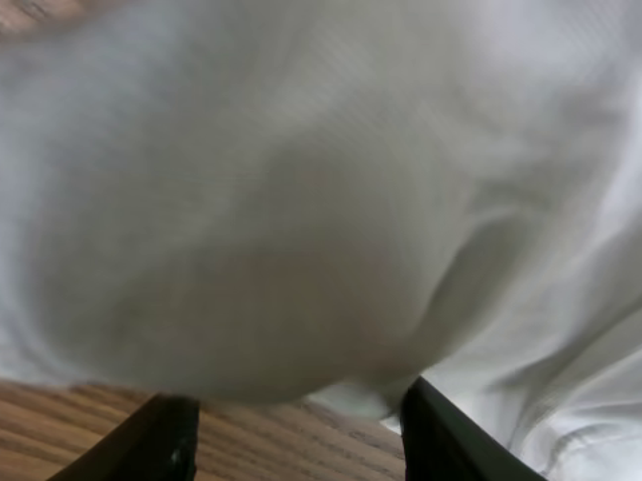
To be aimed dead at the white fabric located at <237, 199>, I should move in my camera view up.
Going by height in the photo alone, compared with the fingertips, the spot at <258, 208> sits higher.
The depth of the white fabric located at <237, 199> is 70 millimeters.
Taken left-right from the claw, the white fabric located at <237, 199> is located 10 millimeters to the left.
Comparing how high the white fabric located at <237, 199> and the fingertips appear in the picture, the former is higher.
